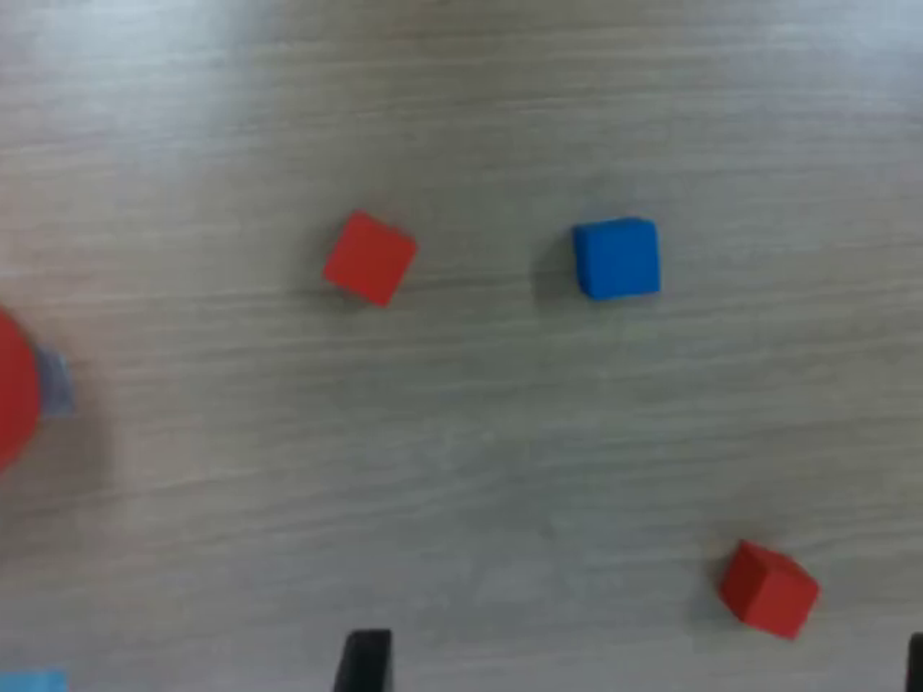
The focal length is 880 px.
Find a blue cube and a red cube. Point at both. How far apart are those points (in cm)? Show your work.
Blue cube: at (619, 258), depth ≈ 31.6 cm
Red cube: at (371, 258), depth ≈ 30.9 cm
Offset in the image plane ≈ 8.8 cm
Depth offset = 31.6 - 30.9 = 0.7 cm
Distance = sqrt(offset in the image plane^2 + depth offset^2) = sqrt(8.8^2 + 0.7^2) = 8.8 cm
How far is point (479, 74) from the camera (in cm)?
32.3
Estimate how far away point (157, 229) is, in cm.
32.5
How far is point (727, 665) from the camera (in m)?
0.388
